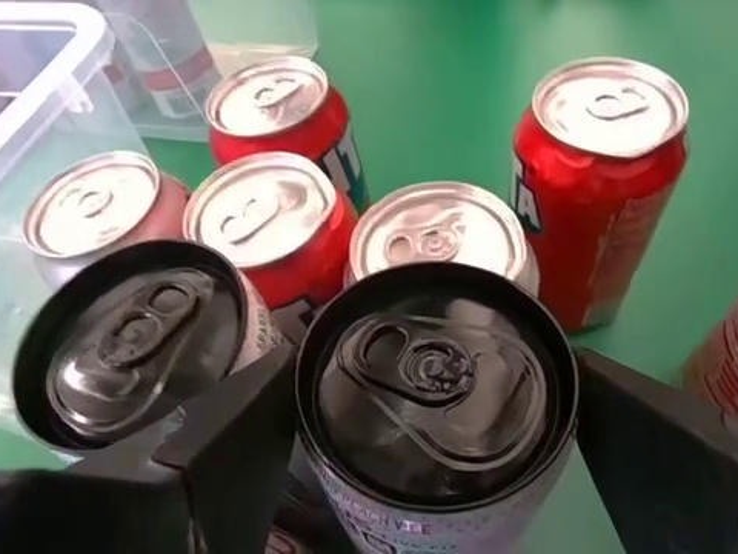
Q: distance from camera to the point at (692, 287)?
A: 9.6 inches.
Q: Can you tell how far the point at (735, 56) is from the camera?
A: 13.0 inches.
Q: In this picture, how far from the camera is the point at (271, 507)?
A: 3.4 inches.
